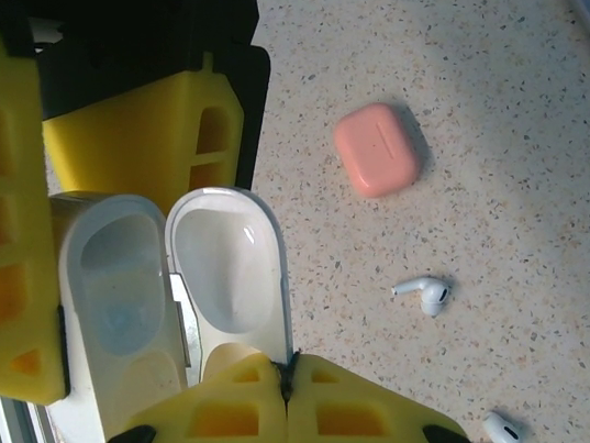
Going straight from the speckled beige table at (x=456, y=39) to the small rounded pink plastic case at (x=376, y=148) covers 9.8 cm.
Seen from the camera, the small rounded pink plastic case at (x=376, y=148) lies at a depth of 27.3 cm.
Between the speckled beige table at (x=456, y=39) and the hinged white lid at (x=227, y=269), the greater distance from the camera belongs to the speckled beige table.
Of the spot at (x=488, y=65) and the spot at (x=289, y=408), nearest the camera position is the spot at (x=289, y=408).
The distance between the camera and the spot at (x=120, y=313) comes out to 7.7 cm.
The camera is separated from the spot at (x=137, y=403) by 8.3 cm.
